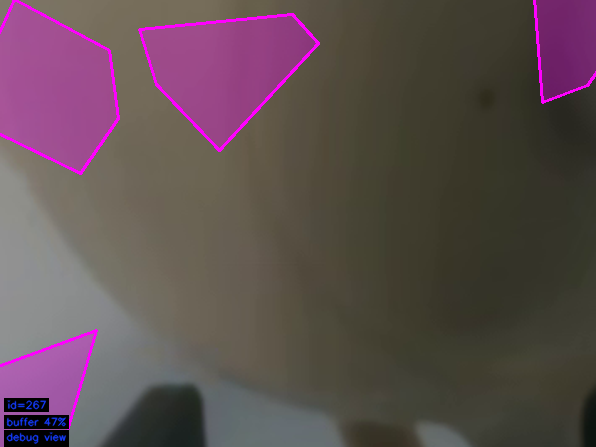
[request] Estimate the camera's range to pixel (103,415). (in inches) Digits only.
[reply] 6.4
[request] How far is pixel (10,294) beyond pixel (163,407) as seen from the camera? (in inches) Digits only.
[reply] 1.6
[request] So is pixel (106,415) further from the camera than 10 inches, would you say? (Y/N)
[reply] N
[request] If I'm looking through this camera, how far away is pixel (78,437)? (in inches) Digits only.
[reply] 6.4
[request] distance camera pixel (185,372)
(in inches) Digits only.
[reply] 6.6
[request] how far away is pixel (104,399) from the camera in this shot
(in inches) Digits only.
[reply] 6.4
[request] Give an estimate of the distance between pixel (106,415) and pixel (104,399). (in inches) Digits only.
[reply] 0.1
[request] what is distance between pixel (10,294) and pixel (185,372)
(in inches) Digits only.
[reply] 1.2
